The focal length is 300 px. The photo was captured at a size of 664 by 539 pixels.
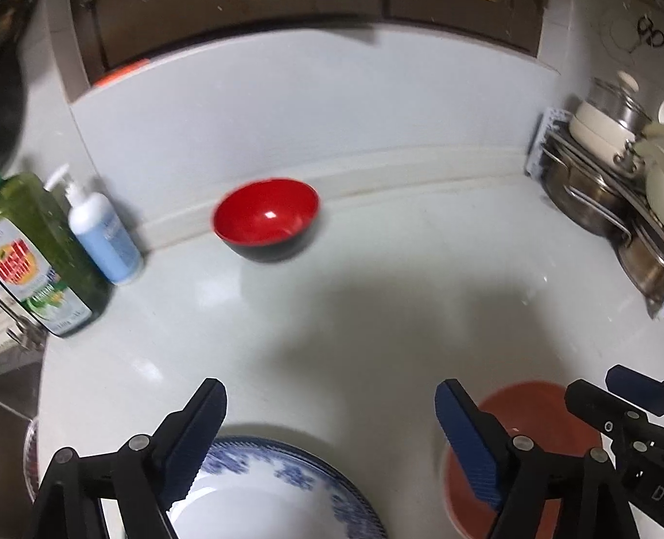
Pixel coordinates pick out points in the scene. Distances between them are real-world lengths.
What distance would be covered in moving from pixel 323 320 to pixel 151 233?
0.269 m

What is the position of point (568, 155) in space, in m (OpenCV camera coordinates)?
(0.412, -0.216, 0.375)

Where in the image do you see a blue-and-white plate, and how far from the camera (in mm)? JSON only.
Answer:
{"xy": [276, 516], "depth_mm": 171}

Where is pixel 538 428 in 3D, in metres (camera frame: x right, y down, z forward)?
(0.172, 0.125, 0.176)

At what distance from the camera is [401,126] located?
387 mm

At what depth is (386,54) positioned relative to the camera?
0.297 meters

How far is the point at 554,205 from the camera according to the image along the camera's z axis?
445mm

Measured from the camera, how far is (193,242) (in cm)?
38.2

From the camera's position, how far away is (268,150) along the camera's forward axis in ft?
1.166

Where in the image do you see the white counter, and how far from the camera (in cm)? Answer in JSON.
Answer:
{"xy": [334, 312], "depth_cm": 30.1}

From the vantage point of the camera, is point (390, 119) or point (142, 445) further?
point (390, 119)

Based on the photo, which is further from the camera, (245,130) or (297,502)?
(245,130)

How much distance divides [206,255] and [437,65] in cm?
40.4

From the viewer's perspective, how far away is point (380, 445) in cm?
21.2

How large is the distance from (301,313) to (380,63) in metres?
0.318

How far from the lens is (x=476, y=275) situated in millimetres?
331

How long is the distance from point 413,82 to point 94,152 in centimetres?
41.2

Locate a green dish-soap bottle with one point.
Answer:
(38,259)

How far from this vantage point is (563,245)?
371 millimetres

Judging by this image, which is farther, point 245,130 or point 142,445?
point 245,130

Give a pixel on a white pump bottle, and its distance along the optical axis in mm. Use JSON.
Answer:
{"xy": [104, 234], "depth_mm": 270}
